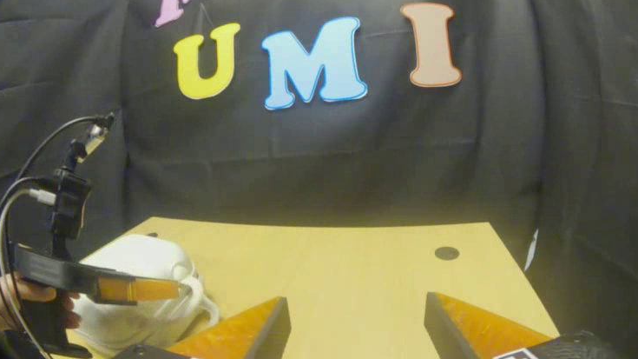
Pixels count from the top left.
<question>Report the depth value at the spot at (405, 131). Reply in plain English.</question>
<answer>Seen from the camera, the spot at (405, 131) lies at a depth of 780 millimeters.</answer>
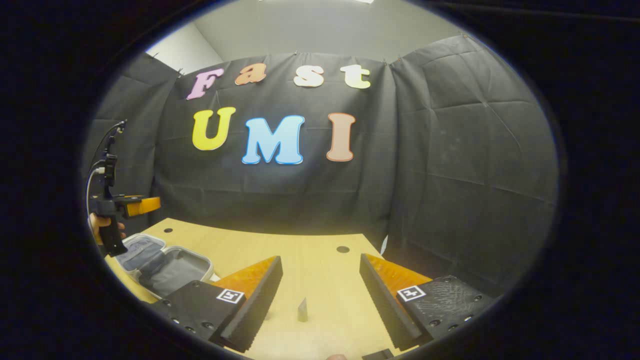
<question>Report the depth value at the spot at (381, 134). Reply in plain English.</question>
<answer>Seen from the camera, the spot at (381, 134) lies at a depth of 858 millimeters.</answer>
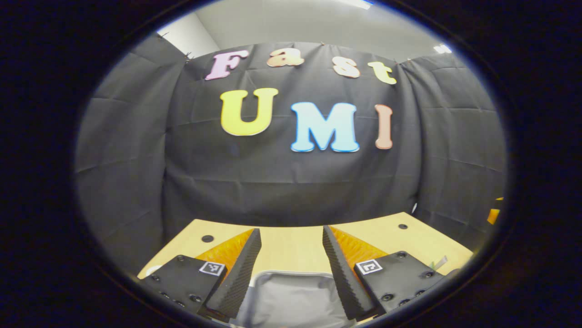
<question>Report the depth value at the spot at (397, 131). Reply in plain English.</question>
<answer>Seen from the camera, the spot at (397, 131) lies at a depth of 812 millimeters.</answer>
